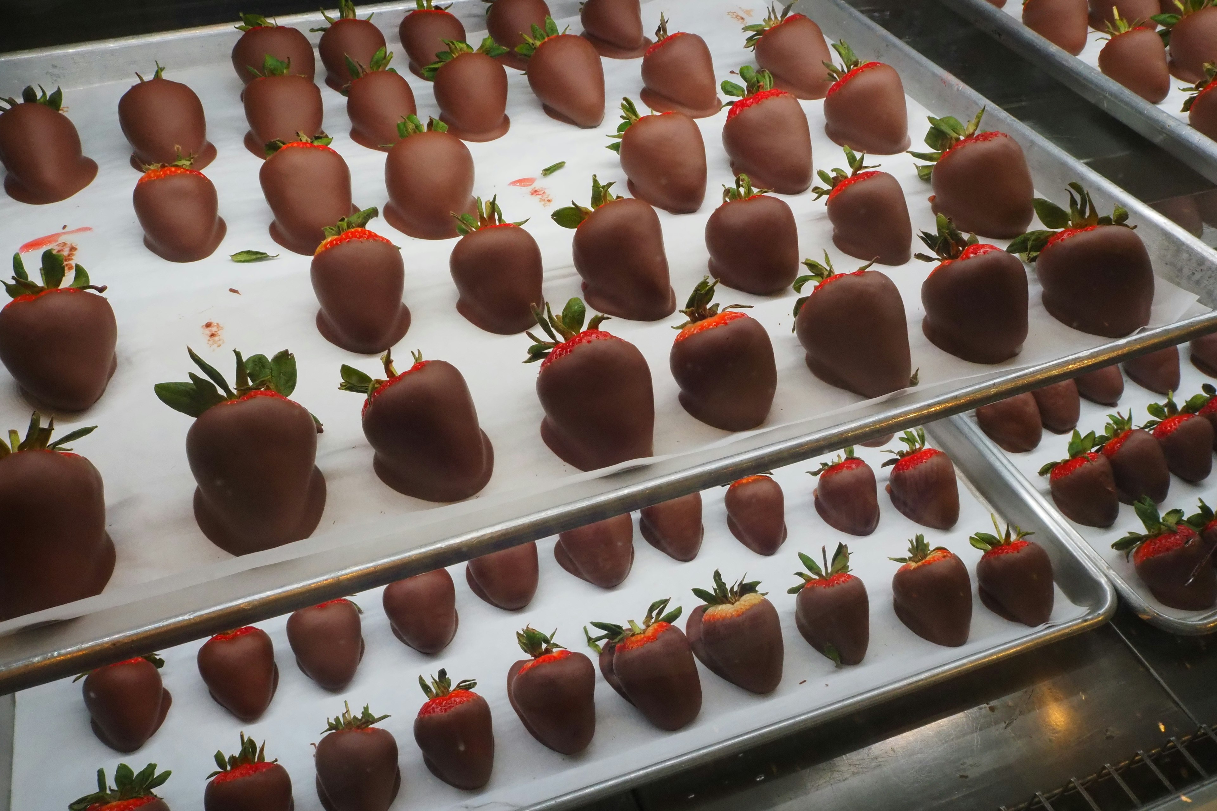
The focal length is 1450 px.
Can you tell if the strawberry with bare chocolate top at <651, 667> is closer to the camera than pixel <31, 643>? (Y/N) N.
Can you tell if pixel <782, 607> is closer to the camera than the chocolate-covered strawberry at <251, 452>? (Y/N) N.
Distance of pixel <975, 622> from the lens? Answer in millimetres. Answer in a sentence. The camera sees pixel <975, 622> at a depth of 610 mm.
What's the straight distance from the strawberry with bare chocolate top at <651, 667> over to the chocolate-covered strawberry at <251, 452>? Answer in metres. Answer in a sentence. From the strawberry with bare chocolate top at <651, 667> to the chocolate-covered strawberry at <251, 452> it is 0.194 m.
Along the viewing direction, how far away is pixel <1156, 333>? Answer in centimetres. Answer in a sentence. In this image, the depth of pixel <1156, 333> is roughly 51.2 cm.
